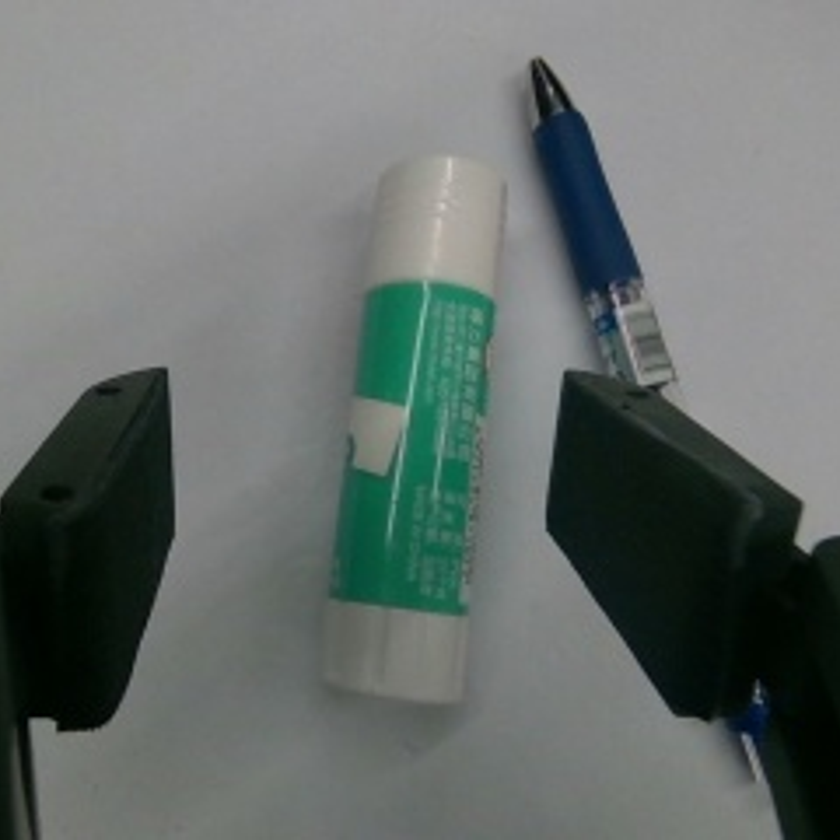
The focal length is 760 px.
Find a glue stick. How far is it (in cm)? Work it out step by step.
Position in the image: (418, 453)
Endpoints: (390, 699), (436, 159)
Size in the image = √((436 − 390)² + (699 − 159)²) = 542 px
Real size ≈ 9.7 cm
Depth = focal length × real size ÷ size in the image = 760 × 9.7 ÷ 542 = 13.6 cm
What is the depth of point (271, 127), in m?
0.171
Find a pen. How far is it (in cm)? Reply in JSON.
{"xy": [607, 278], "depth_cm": 15.2}
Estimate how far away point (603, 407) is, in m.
0.094
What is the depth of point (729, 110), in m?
0.168
